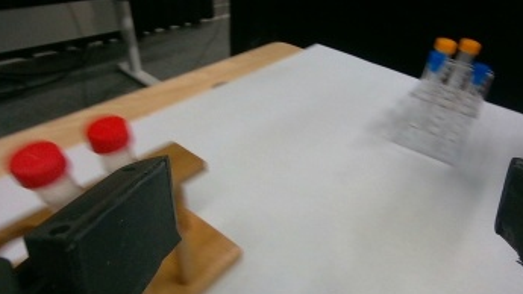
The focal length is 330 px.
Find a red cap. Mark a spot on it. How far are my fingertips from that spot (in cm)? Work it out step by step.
Where the fingertips would meet: at (332, 178), depth ≈ 11.4 cm
Red cap: at (38, 161), depth ≈ 14.2 cm
Forward = object depth − fingertip depth = 14.2 − 11.4 = 2.8 cm
Right of the fingertips ≈ -12.5 cm
Down from the fingertips ≈ -0.5 cm
Total distance = √(forward² + right² + down²) = √(2.8² + (-12.5)² + (-0.5)²) = 12.8 cm
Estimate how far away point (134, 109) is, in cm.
45.2
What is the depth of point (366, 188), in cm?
35.2
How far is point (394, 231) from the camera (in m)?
0.309
